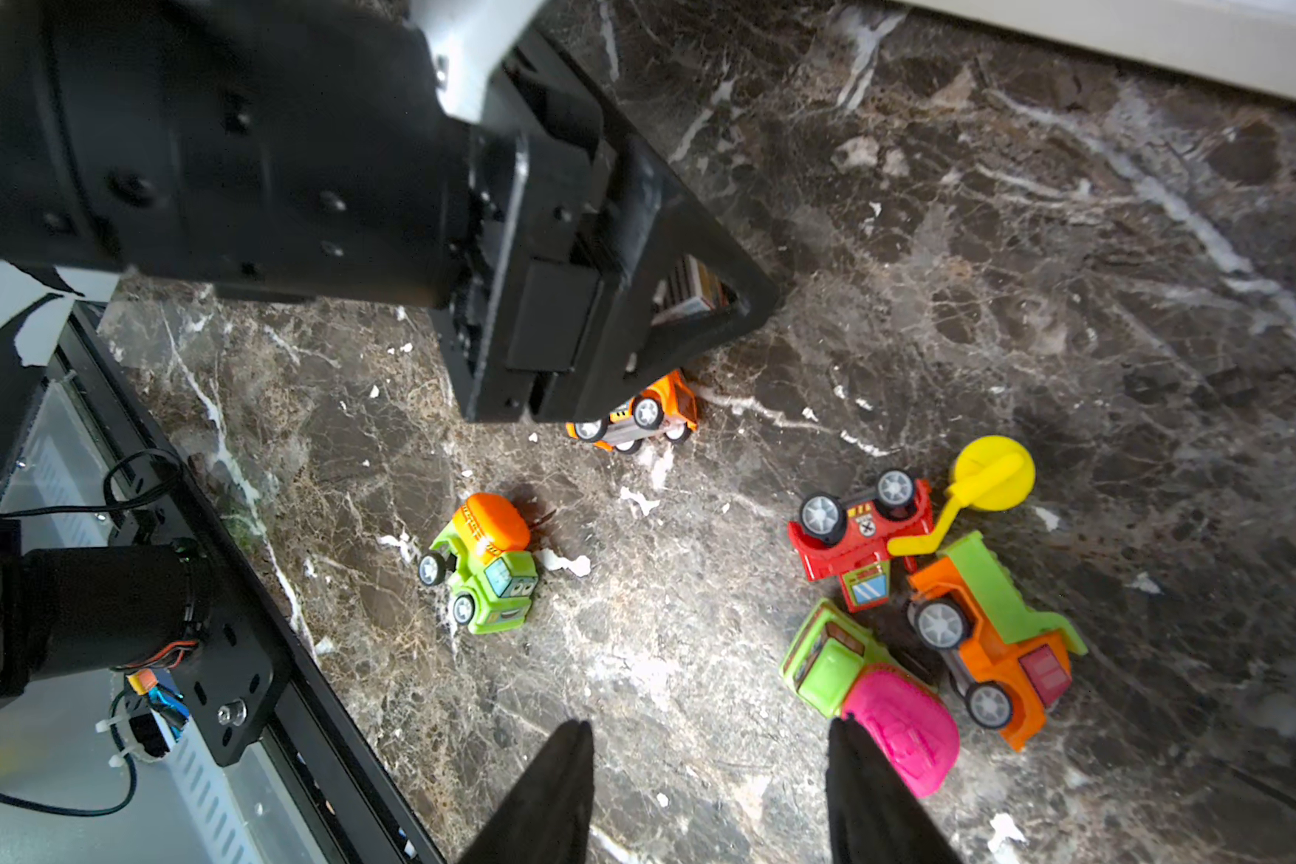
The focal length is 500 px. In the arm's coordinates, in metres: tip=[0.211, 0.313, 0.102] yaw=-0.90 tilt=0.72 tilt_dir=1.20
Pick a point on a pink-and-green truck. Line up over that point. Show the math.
Pink-and-green truck: pixel (867, 690)
Where the gripper would land: (793, 654)
Offset right in the picture ≈ 0.024 m
Offset up in the picture ≈ -0.004 m
Picture right, in the arm's axes = (cos(yaw), sin(yaw)) = (cos(-0.90), sin(-0.90)) = (0.622, -0.783)
Picture up, in the arm's axes = (-sin(yaw), cos(yaw)) = (0.783, 0.622)
Move = offset right · picture right + offset up · picture up = 0.024 · (0.622, -0.783) + (-0.004) · (0.783, 0.622) = (0.012, -0.021) m
New position = tip + move = (0.211, 0.313) + (0.012, -0.021) = (0.223, 0.292) m
Distance to move = √(0.012² + (-0.021)²) = 0.024 m
Lined up before the move (within 0.02 m)? 0.024 ≥ 0.02, so no
